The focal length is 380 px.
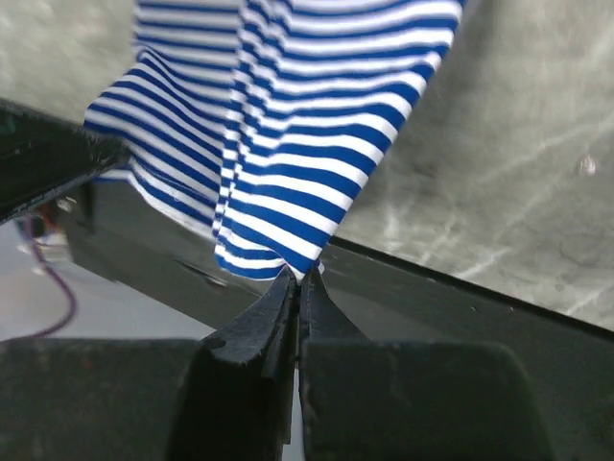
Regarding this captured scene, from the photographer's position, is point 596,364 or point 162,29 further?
point 162,29

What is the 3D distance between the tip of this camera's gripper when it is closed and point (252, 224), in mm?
29

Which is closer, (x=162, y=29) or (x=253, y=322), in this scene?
(x=253, y=322)

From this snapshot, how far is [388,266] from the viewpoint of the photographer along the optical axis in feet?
0.727

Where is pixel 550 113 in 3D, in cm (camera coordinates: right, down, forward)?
(9.9, -4.8, 15.7)

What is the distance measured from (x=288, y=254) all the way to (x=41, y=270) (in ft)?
1.374

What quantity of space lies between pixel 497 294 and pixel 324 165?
12.3cm

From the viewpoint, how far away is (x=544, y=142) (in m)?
0.162

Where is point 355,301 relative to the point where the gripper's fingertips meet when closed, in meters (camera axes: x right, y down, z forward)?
(0.031, 0.028, 0.091)

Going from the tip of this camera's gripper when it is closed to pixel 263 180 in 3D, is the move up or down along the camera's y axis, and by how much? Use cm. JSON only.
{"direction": "up", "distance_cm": 3.9}

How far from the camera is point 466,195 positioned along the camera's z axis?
0.186 meters

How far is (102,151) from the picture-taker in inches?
7.50

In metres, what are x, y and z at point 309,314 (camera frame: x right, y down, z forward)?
(-0.001, 0.021, 0.094)

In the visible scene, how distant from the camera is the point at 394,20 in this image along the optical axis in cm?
15.2

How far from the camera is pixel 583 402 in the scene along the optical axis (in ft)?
0.650

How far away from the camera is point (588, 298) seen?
179 mm

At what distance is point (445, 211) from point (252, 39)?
13.2 cm

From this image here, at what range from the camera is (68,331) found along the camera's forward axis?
0.437 meters

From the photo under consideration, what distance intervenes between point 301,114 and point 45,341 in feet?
0.481

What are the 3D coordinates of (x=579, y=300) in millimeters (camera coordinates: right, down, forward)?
(129, 35, 181)

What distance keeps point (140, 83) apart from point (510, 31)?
18.3cm

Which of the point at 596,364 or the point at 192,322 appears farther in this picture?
the point at 192,322

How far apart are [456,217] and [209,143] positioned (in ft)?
0.454

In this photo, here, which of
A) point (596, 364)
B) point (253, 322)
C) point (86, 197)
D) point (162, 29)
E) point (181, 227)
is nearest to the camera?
point (253, 322)

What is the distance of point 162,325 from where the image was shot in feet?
1.179

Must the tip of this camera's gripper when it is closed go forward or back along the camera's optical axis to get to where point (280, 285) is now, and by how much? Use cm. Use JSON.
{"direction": "back", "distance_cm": 3.1}

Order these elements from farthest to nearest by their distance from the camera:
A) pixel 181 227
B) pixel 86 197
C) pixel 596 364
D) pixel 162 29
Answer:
pixel 86 197, pixel 181 227, pixel 162 29, pixel 596 364
